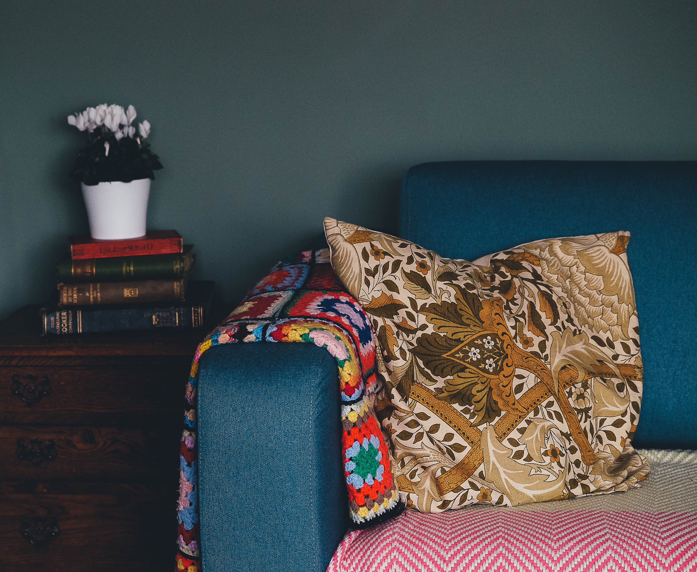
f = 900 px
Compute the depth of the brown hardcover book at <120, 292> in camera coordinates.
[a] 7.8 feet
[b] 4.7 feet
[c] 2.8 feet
b
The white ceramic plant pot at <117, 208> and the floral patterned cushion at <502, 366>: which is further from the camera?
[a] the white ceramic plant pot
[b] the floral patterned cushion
a
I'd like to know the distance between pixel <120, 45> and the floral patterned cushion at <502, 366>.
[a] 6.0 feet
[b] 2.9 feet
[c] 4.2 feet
b
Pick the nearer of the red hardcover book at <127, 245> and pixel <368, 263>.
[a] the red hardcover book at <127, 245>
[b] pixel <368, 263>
b
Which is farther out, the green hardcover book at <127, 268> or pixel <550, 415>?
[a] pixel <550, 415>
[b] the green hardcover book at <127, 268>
b
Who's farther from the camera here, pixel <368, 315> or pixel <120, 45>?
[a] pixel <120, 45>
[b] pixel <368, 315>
a
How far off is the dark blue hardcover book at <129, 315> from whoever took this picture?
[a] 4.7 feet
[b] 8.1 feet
a
